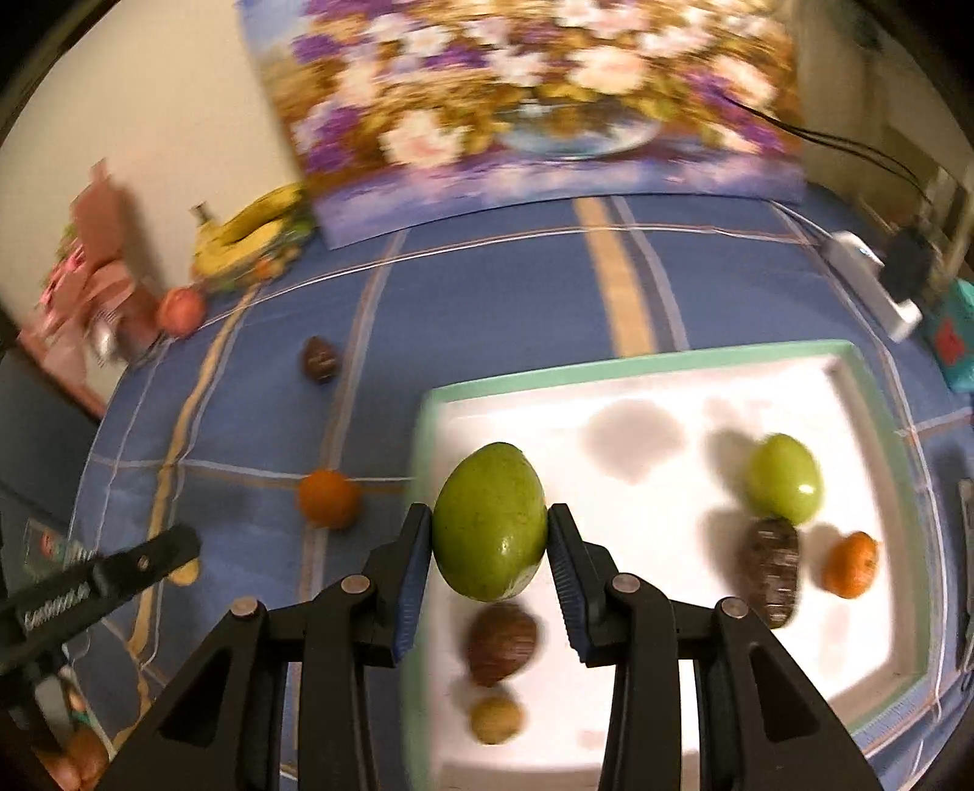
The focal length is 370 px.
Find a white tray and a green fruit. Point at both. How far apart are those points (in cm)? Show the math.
White tray: pixel (644, 446), depth ≈ 18.9 cm
Green fruit: pixel (488, 515), depth ≈ 10.1 cm
Difference across the image ≈ 8.6 cm
Depth difference = 18.9 - 10.1 = 8.8 cm
Straight-line distance = sqrt(difference across the image^2 + depth difference^2) = sqrt(8.6^2 + 8.8^2) = 12.3 cm
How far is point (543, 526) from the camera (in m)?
0.107
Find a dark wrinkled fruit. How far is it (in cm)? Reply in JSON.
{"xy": [502, 641], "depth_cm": 13.4}
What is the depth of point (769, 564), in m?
0.118
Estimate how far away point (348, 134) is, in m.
0.283
